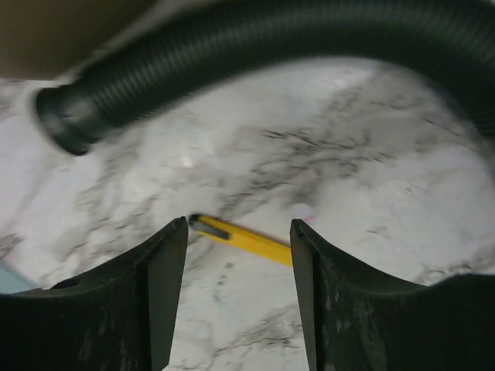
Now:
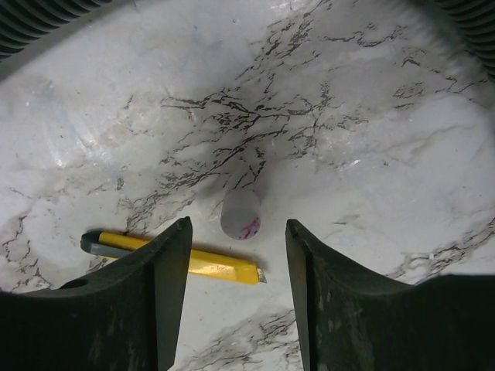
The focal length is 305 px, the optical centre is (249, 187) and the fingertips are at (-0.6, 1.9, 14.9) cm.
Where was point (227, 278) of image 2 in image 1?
[285, 263]
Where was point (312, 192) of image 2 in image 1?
[353, 204]
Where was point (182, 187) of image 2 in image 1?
[261, 190]
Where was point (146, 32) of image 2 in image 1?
[258, 90]
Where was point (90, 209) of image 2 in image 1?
[197, 198]
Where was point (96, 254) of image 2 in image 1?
[196, 230]
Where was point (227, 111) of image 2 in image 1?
[299, 142]
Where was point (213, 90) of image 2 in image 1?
[292, 128]
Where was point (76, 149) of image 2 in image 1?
[198, 157]
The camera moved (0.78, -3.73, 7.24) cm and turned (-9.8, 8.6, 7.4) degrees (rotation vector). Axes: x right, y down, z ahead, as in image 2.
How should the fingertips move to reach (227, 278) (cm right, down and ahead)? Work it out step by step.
In image 1: (285, 263)
Lens distortion: small
Corrected for the turn = (285, 263) rotated by (9.8, -8.6, -7.4) degrees = (245, 207)
Disparity in y = 207 - 278 = -71 px
Pixels from centre = 207 - 187 = 20 px
Depth = (focal length · move down - pixels from centre · move ahead) / disparity = (305 · (-3.73) - 20 · 7.24) / (-71) = (-1137.65 - 144.8) / (-71) = -1282.45 / (-71) = 18.1 cm
Right of the camera = (x - centre x) · depth / focal length = (227 - 249) · 18.1 / 305 = -1.3 cm
Down from the camera = (y - centre y) · depth / focal length = (278 - 187) · 18.1 / 305 = 5.4 cm
Offset = (right, down, depth) - fingertips = (-1.3, 5.4, 18.1) - (-0.6, 1.9, 14.9) = (-0.7, 3.5, 3.2) cm
Would closing now pinch that exact spot? no
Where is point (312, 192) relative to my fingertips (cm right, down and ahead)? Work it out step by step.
In image 1: (353, 204)
Lens distortion: small
Corrected for the turn = (353, 204) rotated by (9.8, -8.6, -7.4) degrees = (303, 142)
Disparity in y = 142 - 192 = -50 px
Pixels from centre = 142 - 187 = -45 px
Depth = (focal length · move down - pixels from centre · move ahead) / disparity = (305 · (-3.73) - (-45) · 7.24) / (-50) = (-1137.65 - (-325.8)) / (-50) = -811.85 / (-50) = 16.2 cm
Right of the camera = (x - centre x) · depth / focal length = (312 - 249) · 16.2 / 305 = 3.3 cm
Down from the camera = (y - centre y) · depth / focal length = (192 - 187) · 16.2 / 305 = 0.3 cm
Offset = (right, down, depth) - fingertips = (3.3, 0.3, 16.2) - (-0.6, 1.9, 14.9) = (3.9, -1.6, 1.3) cm
Would closing now pinch that exact spot? no
